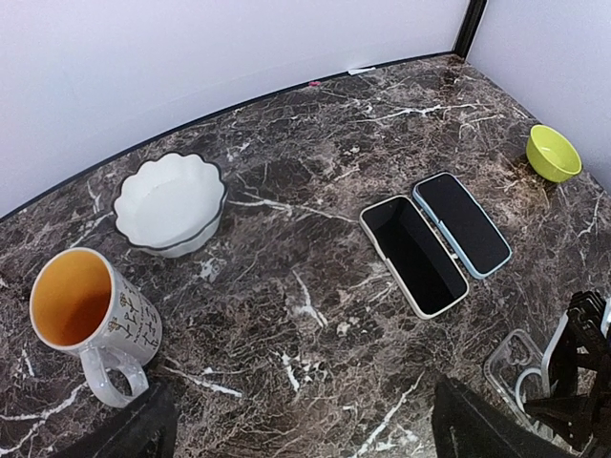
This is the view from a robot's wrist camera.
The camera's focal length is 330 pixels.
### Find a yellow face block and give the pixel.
I can't find the yellow face block in this picture.

### Give a pixel on the desk, and its distance along the optical axis in m.
315,287, 0.350 meters

